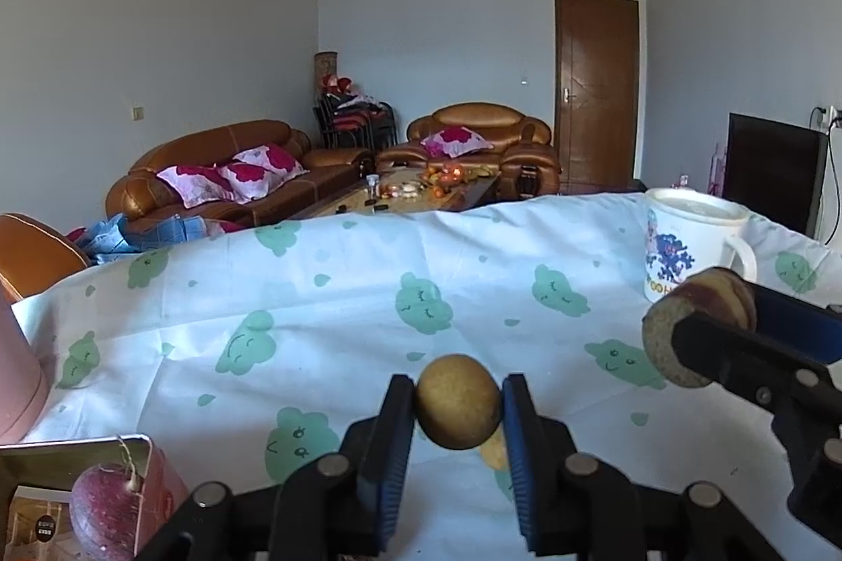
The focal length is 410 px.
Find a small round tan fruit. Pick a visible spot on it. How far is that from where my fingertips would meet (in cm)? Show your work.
Where the fingertips would meet: pixel (456, 390), depth ≈ 13.1 cm
Small round tan fruit: pixel (460, 408), depth ≈ 10.6 cm
Ahead = object depth − fingertip depth = 10.6 − 13.1 = -2.5 cm
Right of the fingertips ≈ 0.1 cm
Down from the fingertips ≈ -0.1 cm
Straight-line distance = √(ahead² + right² + down²) = √((-2.5)² + 0.1² + (-0.1)²) = 2.5 cm
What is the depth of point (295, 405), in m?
0.233
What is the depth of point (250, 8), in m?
2.763
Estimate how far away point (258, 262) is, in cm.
32.6
